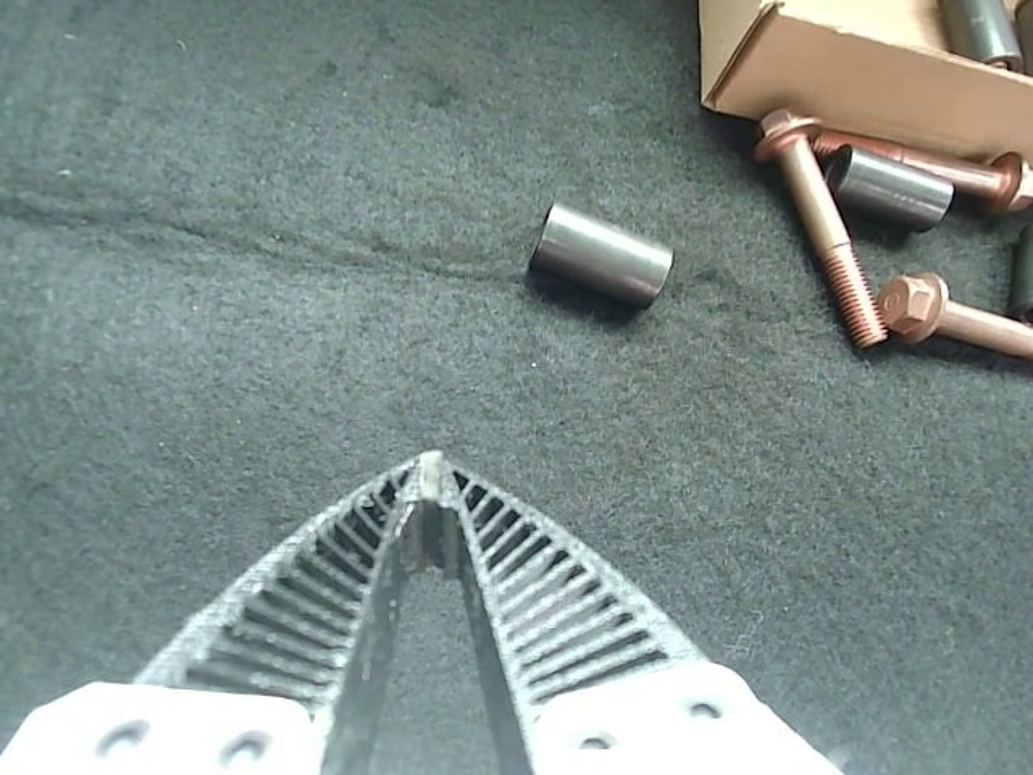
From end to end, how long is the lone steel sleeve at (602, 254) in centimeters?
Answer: 3.3cm
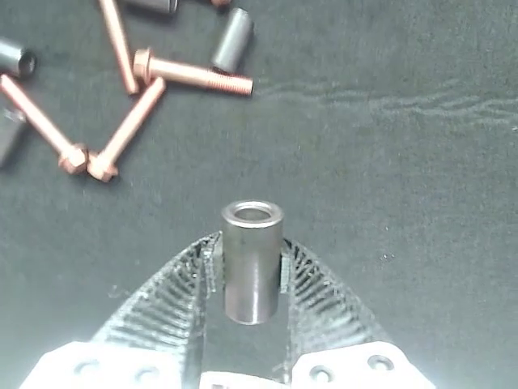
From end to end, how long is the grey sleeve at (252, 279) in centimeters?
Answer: 4.1cm
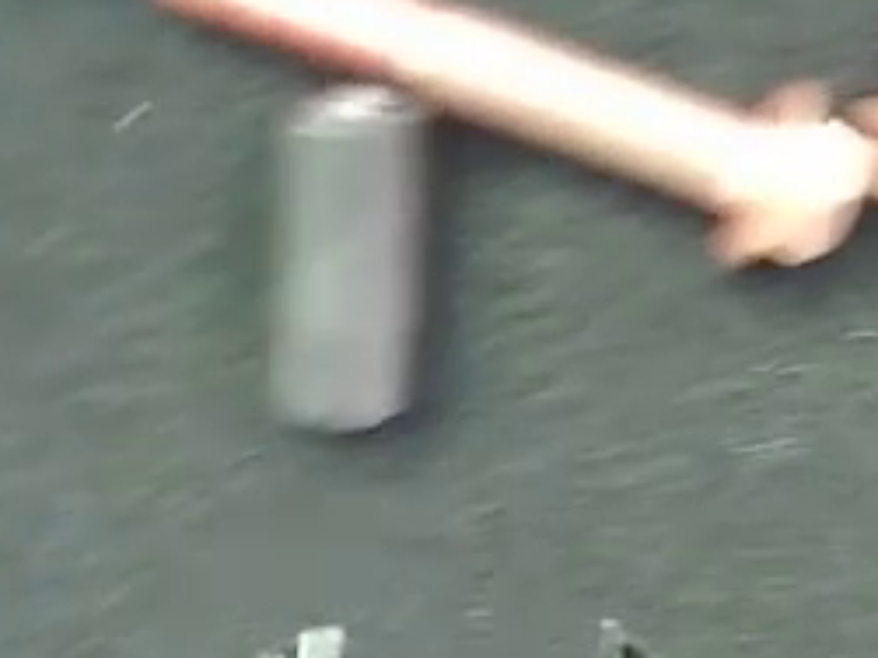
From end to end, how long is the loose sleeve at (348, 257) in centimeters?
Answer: 3.9cm
